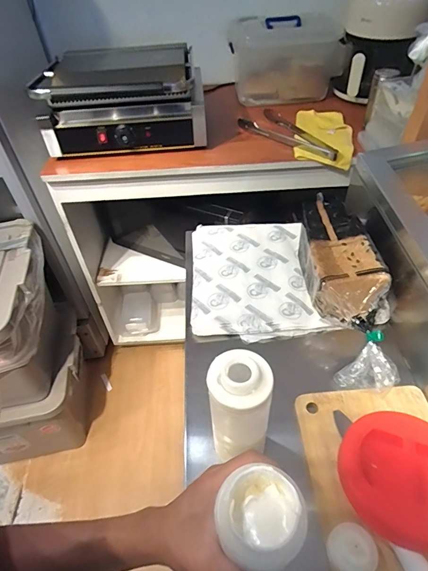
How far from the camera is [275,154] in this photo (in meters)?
1.026

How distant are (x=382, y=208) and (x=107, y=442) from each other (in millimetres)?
1266

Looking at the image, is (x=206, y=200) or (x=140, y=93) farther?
(x=206, y=200)

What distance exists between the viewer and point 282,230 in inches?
34.29

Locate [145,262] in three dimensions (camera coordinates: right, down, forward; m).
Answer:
(-0.255, -0.087, 1.371)

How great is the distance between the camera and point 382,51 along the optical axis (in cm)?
113.7

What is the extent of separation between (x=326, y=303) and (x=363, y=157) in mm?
328

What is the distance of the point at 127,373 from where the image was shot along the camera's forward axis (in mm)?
1635

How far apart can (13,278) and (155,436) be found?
0.809 metres

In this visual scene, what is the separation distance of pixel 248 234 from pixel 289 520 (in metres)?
0.682

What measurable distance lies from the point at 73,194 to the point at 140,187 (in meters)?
0.192

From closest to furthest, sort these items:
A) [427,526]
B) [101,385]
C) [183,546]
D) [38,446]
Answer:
[183,546], [427,526], [38,446], [101,385]

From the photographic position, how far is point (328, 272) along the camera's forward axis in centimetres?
62.8

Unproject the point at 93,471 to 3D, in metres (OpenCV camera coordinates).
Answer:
(-0.445, 0.686, 1.368)

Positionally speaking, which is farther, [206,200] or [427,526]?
[206,200]

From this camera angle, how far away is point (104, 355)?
1.623 metres

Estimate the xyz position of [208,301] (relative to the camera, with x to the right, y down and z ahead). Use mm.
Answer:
(-12, 31, 733)

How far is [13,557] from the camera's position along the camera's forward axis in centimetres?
33.5

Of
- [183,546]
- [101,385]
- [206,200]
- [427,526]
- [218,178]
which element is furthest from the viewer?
[101,385]

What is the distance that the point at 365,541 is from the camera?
0.427 meters

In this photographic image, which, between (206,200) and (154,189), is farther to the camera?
(206,200)

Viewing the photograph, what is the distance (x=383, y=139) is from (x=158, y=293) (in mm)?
1059

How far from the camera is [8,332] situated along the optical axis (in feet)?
2.858
